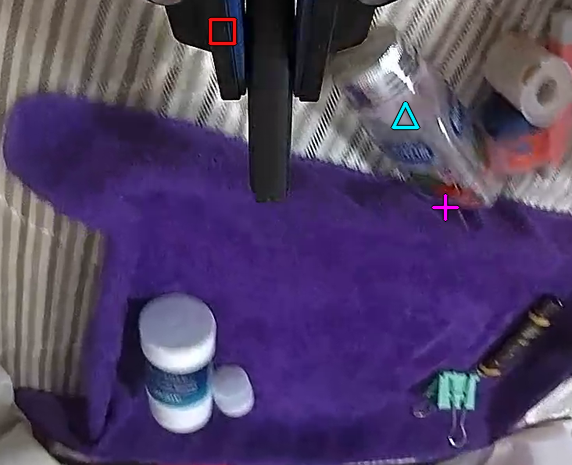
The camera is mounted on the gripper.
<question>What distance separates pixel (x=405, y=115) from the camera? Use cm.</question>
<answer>Estimated at 16.2 cm.</answer>
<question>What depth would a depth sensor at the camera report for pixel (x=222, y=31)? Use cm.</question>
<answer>Estimated at 8.6 cm.</answer>
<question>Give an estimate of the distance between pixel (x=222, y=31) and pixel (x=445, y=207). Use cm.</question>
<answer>I'd say 14.4 cm.</answer>
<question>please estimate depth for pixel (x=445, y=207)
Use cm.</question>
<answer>I'd estimate 20.1 cm.</answer>
